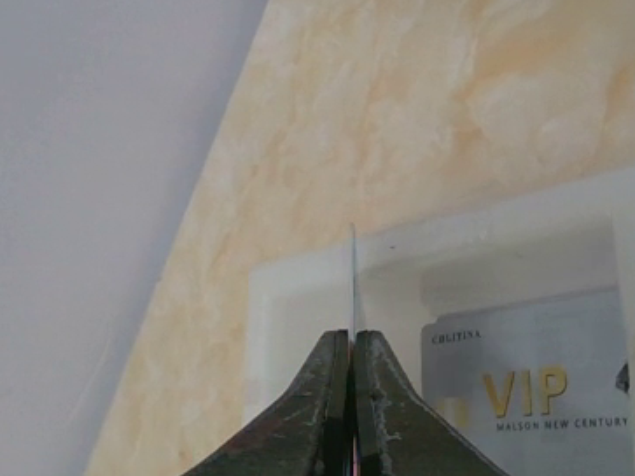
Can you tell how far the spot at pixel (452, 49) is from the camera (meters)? That's 0.280 meters.
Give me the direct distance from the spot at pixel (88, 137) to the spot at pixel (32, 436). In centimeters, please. Just about 16.8 centimeters.
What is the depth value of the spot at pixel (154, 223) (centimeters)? About 40.6 centimeters from the camera.
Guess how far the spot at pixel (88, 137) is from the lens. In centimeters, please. Roughly 36.7 centimeters.
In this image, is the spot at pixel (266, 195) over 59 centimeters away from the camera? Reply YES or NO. NO
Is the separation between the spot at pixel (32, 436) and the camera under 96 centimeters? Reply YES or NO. YES
